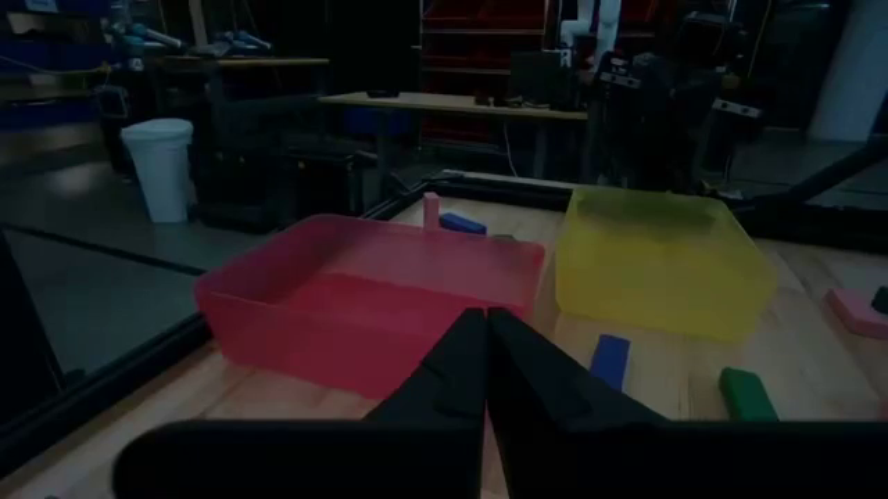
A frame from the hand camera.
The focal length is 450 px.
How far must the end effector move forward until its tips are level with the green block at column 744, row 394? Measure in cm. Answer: 17.0 cm
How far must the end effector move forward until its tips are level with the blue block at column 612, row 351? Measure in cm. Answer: 21.8 cm
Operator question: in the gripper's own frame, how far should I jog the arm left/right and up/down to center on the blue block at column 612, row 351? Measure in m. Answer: right: 0.123 m / down: 0.143 m
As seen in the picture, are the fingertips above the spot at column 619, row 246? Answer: no
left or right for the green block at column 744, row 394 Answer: right
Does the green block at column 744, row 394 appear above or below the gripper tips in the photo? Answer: below
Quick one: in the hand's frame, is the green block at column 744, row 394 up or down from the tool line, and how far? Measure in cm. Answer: down: 14.9 cm
